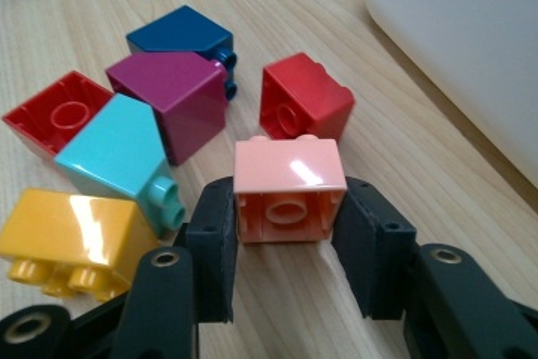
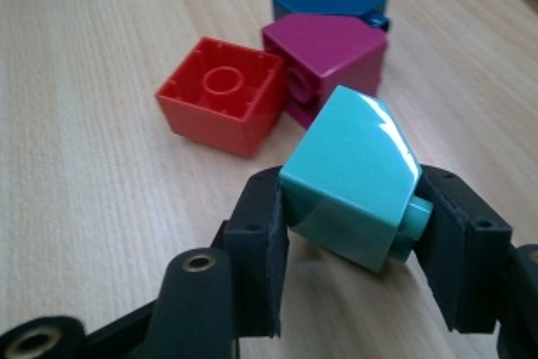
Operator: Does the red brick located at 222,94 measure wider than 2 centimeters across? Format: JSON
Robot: {"value": true}
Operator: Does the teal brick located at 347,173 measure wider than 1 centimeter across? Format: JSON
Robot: {"value": true}
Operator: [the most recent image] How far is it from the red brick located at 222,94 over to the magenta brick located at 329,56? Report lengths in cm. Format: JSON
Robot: {"value_cm": 3.6}
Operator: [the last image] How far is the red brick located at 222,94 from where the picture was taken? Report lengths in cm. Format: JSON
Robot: {"value_cm": 12.0}
